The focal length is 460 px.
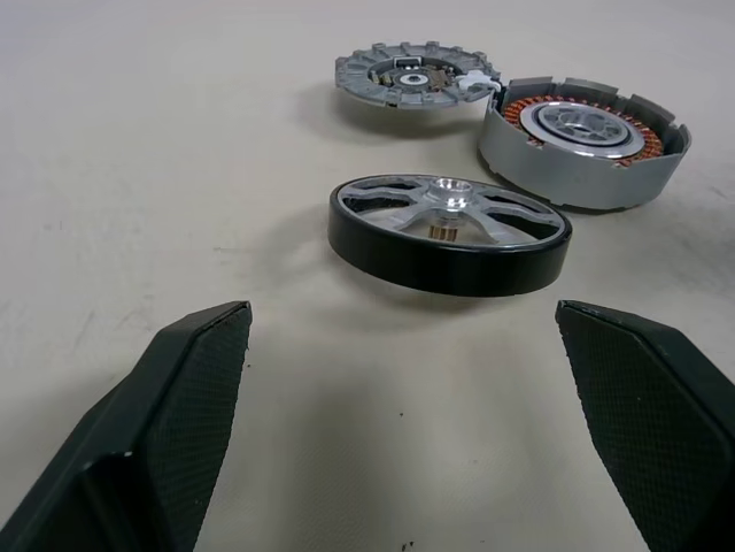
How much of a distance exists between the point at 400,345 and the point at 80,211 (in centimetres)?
14.4

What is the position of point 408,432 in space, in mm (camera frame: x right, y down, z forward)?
(12, 41, 121)

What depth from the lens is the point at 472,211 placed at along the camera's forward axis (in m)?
0.15

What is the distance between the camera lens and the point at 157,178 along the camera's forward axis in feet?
0.67

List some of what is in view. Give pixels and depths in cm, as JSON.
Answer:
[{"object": "lid", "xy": [416, 76], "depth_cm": 25.3}]

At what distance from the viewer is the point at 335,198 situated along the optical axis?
151 millimetres

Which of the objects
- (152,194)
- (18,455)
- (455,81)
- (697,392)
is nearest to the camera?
(697,392)

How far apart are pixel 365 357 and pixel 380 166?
115mm

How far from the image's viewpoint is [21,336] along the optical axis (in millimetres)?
139

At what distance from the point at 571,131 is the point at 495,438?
153 mm

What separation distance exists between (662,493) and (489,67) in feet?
0.76

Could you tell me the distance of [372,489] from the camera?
111 millimetres

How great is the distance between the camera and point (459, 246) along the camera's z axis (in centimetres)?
12.0

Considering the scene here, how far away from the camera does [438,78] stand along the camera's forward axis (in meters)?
0.25

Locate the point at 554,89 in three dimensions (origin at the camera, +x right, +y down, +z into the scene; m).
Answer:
(0.103, -0.103, 0.243)

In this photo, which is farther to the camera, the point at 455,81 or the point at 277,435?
the point at 455,81

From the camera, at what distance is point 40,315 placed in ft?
0.48

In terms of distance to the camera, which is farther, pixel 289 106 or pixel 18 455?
pixel 289 106
